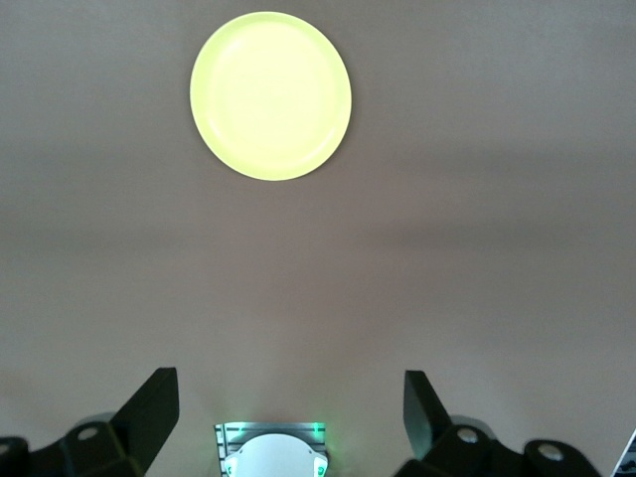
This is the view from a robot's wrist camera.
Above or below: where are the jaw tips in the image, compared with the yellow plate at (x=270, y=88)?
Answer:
below
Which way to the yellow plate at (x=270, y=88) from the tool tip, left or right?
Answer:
left
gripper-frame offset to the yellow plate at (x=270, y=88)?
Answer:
4.5 cm left, then 20.2 cm up, then 31.2 cm forward
